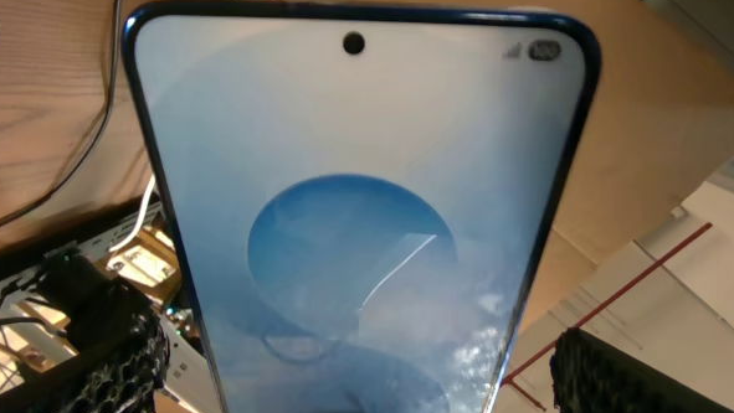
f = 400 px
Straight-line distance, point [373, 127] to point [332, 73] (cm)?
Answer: 1.1 cm.
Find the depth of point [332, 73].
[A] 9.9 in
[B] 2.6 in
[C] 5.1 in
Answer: B
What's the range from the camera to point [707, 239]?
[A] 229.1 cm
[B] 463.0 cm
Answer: A
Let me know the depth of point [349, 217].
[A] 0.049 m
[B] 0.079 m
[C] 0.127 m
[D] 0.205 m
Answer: B
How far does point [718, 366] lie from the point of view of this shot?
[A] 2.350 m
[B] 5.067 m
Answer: A
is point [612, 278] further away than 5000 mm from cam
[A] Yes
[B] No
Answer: B
